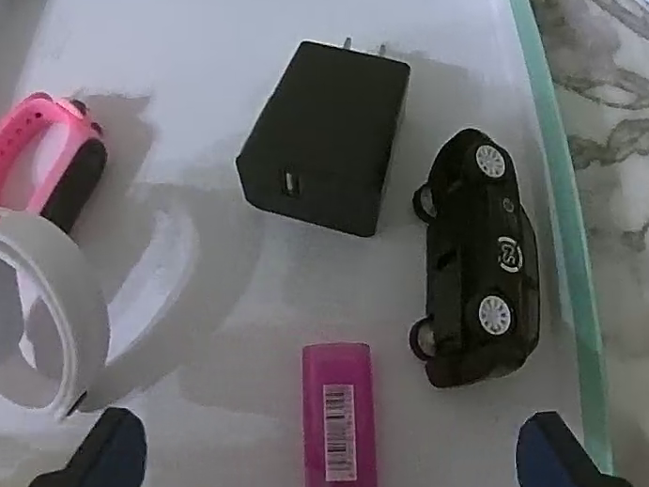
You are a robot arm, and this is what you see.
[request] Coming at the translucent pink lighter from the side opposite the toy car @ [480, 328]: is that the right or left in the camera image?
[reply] Left.
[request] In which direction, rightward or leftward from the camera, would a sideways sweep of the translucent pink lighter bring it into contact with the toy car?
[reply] Rightward.
